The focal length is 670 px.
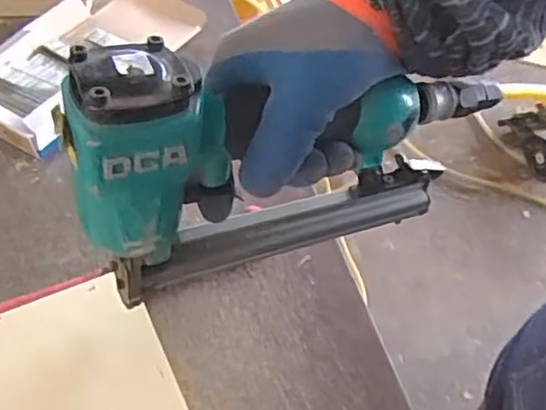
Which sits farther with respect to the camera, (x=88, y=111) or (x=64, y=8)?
(x=64, y=8)

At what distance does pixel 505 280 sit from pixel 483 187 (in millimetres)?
258

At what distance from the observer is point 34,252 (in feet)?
1.935

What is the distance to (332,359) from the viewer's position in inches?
21.60

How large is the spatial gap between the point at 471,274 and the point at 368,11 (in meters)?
1.264

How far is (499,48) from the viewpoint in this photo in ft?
1.146

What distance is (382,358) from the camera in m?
0.556

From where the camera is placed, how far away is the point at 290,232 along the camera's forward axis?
0.419m

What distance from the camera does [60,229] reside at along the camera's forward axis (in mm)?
600

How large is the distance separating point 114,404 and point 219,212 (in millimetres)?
121

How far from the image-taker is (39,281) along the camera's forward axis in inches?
22.45

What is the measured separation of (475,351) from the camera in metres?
1.429

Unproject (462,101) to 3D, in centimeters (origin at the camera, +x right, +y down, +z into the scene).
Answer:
(11.7, -6.4, 40.7)

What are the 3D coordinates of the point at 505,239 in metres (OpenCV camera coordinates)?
(0.547, 0.079, 1.582)

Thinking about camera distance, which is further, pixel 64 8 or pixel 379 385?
pixel 64 8

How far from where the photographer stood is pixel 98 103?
27.9cm

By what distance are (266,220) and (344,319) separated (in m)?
0.195

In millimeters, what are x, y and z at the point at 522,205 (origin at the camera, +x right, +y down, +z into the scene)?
(615, -2, 1649)

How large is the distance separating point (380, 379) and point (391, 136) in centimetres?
24.4

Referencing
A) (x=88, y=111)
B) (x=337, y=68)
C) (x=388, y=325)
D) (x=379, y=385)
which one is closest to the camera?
(x=88, y=111)

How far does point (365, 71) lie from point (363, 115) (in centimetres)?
4.1

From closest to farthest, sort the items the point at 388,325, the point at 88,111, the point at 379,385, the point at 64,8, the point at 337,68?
the point at 88,111, the point at 337,68, the point at 379,385, the point at 64,8, the point at 388,325

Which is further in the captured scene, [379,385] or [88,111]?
[379,385]
